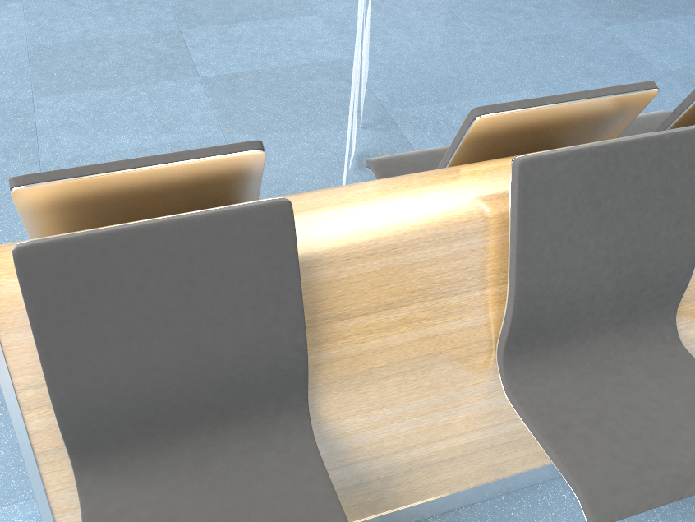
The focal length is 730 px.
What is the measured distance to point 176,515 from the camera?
4.63 ft

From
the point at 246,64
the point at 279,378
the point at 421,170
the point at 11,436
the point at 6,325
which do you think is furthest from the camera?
the point at 246,64

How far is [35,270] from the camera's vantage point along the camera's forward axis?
1221 millimetres

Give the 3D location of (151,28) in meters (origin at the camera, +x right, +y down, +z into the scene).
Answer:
(-1.00, -1.18, 3.70)

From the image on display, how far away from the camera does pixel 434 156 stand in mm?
2316

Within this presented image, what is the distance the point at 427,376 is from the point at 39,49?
9.05 ft

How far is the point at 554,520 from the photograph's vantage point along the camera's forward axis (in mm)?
1878

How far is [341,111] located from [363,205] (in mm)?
1815

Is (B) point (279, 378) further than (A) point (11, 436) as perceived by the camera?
No

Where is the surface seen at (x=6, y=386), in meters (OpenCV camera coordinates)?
(-0.64, 0.24, 1.34)

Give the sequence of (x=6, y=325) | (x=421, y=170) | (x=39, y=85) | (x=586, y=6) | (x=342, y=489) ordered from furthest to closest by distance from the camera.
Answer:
(x=586, y=6)
(x=39, y=85)
(x=421, y=170)
(x=342, y=489)
(x=6, y=325)

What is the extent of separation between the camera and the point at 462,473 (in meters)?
1.84

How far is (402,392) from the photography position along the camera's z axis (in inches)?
66.1

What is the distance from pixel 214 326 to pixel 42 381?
1.13ft

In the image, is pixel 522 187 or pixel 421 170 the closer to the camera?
pixel 522 187

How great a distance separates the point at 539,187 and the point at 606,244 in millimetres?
240

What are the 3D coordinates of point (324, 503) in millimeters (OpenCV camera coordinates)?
(-47, 483, 1441)

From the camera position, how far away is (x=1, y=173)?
2767mm

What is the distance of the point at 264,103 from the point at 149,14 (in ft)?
3.44

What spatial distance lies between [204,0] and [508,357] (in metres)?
3.03

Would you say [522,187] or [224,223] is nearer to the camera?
[224,223]

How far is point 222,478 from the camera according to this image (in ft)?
4.85

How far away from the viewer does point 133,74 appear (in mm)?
3363
